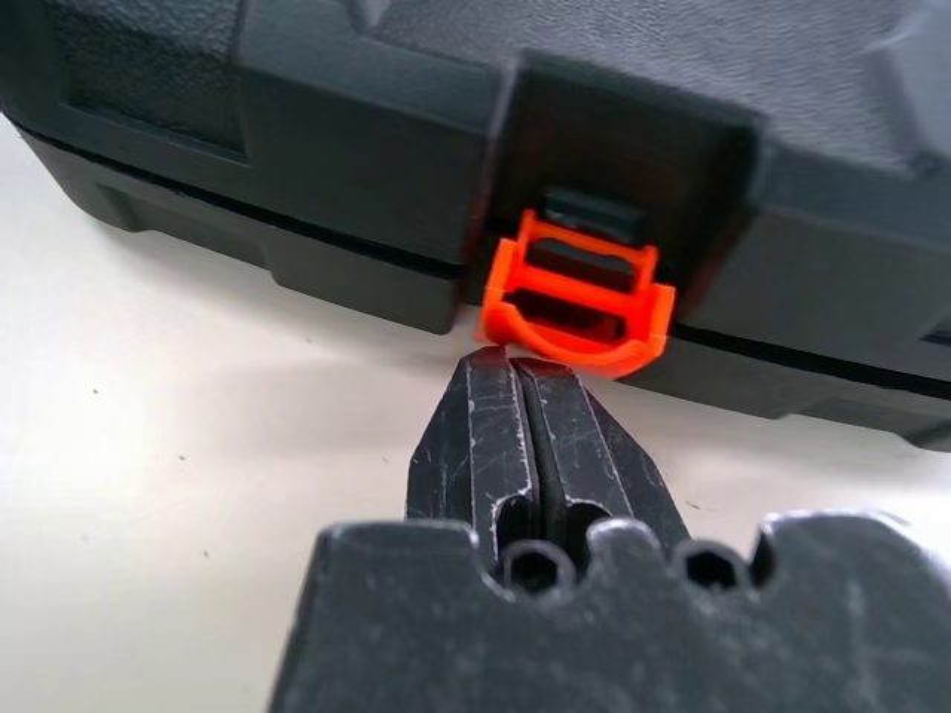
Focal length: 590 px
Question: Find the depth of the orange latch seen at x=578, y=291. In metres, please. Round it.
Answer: I'd say 0.09m.

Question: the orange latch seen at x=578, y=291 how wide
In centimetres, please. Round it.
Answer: 3cm

